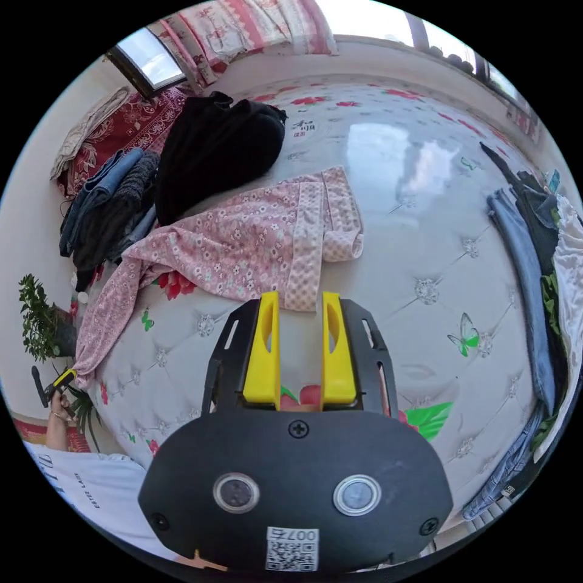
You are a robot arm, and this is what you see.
The nearer to the camera, of the spot at pixel 422,259 and the spot at pixel 171,403, is the spot at pixel 422,259.
Between the spot at pixel 167,402 and the spot at pixel 422,357, the object deeper in the scene is the spot at pixel 167,402.
Going straight from the spot at pixel 422,259 to the spot at pixel 265,283 covers 24 centimetres.
A straight line from the spot at pixel 362,225 to the spot at pixel 167,402 would be 48 centimetres long.
The picture puts the spot at pixel 203,243 at a depth of 26 centimetres.
